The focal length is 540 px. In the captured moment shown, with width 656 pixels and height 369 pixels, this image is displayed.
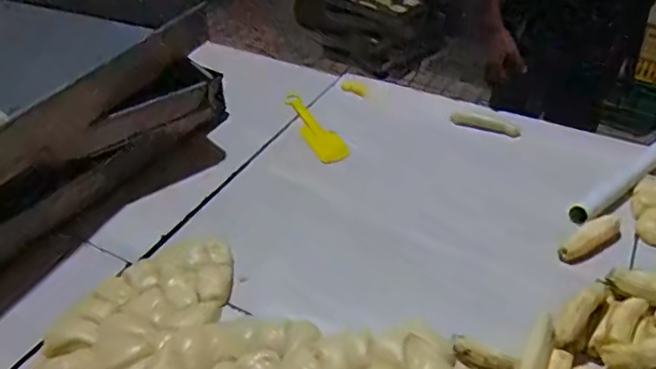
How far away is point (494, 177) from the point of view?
765mm

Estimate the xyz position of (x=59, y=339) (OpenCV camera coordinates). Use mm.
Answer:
(-261, 151, 534)

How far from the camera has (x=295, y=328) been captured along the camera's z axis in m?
0.546

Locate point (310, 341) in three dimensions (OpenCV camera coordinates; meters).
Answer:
(-0.017, 0.153, 0.533)

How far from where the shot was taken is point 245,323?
0.555 metres

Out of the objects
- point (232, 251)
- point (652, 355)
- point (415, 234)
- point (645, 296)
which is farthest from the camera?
point (415, 234)

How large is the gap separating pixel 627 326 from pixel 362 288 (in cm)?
30.0

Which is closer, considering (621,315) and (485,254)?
(621,315)

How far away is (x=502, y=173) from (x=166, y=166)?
1.539 ft

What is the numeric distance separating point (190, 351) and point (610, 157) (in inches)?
24.94

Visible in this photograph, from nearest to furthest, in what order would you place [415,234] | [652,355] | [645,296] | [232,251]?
[652,355], [645,296], [232,251], [415,234]

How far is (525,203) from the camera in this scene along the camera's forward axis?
0.764 m

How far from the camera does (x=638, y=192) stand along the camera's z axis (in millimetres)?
679

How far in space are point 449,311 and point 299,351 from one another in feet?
0.916

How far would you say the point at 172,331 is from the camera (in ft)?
1.755

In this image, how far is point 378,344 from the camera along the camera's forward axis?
1.709 ft

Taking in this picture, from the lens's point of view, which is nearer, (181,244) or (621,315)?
(621,315)

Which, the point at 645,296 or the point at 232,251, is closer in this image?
the point at 645,296

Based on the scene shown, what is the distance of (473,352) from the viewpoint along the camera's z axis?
0.516 meters

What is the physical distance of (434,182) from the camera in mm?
742

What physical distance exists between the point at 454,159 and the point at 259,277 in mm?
319

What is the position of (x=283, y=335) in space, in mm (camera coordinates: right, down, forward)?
(-44, 149, 539)

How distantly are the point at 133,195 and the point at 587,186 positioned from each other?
0.626 meters
